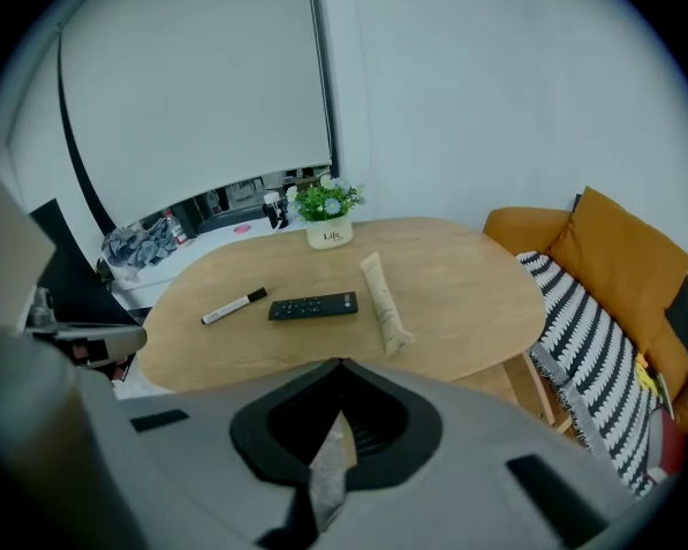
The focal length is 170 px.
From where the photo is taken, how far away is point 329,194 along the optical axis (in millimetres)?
360

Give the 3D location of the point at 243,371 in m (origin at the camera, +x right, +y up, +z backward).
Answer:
(-0.148, -0.144, -0.217)

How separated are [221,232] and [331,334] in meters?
0.953

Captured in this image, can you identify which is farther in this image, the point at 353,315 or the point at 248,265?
the point at 248,265

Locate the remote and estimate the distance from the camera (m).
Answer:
[311, 308], 0.278 m

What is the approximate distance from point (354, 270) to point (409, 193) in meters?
0.475

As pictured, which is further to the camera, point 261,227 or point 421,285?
point 261,227

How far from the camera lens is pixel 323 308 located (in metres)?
0.279

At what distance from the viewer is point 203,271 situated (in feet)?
1.430

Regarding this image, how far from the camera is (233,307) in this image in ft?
0.999

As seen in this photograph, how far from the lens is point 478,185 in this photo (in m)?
0.613

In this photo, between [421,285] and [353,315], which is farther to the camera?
[421,285]

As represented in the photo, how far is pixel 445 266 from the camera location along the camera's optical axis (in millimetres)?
355

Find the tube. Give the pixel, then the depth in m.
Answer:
(383,303), 0.287 m

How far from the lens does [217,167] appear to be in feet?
1.992

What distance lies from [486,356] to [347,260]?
32.5 cm

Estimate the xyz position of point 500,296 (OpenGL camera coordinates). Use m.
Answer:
(0.305, -0.043, -0.272)

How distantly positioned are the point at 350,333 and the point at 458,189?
0.758m

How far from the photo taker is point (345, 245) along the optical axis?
17.98 inches
